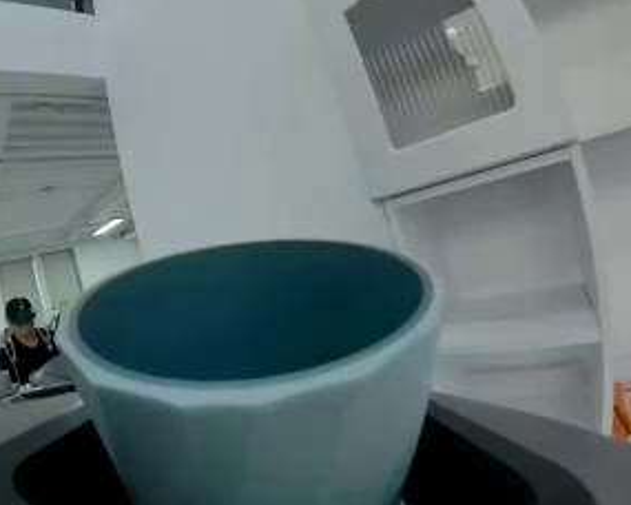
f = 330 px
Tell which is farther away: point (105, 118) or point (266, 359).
point (105, 118)
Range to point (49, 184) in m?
about 3.066 metres
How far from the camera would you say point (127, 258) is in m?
about 4.887 metres
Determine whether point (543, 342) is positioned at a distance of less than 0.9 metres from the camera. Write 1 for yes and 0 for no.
1
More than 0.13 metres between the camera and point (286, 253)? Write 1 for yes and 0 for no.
0
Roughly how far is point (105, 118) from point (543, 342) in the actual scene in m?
about 2.805 metres
